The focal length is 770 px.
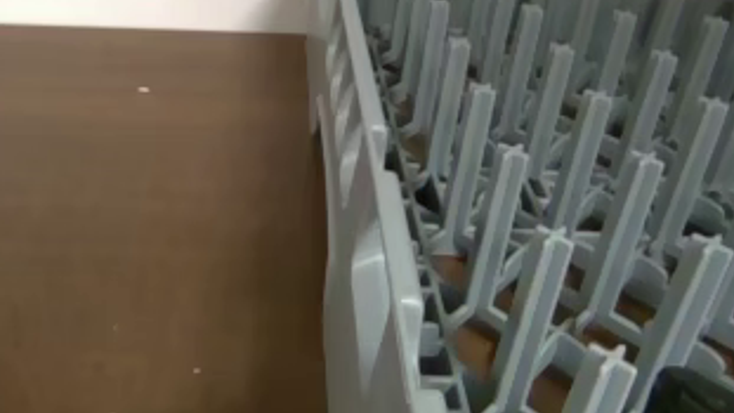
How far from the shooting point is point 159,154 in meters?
0.45

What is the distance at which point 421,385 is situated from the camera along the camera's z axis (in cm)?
19.4

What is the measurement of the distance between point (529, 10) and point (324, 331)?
285mm

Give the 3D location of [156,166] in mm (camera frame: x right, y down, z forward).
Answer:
(-122, -23, 433)

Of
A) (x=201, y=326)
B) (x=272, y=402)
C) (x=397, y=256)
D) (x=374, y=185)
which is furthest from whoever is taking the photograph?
(x=201, y=326)

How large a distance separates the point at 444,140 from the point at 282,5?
0.21 m

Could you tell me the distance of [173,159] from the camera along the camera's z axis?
44.2 centimetres

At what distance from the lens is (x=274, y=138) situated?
1.558ft

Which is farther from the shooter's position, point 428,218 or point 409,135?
point 409,135

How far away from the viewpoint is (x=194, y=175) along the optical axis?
16.98 inches

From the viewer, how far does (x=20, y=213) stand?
0.39m

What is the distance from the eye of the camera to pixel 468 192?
37.7cm

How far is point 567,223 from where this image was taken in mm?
400

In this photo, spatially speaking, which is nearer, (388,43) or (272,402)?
(272,402)

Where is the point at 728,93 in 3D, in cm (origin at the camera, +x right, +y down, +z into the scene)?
(25.4, -8.2, 57.6)

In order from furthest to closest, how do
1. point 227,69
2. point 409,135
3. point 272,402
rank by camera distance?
point 227,69
point 409,135
point 272,402

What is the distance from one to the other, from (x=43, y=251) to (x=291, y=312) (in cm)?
12.7

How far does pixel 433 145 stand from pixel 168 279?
177 mm

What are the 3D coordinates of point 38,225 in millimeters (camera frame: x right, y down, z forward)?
(-169, 10, 380)

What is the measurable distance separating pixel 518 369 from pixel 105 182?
0.24 metres

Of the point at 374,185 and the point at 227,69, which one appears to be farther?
the point at 227,69

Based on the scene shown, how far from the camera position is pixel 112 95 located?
0.49 meters
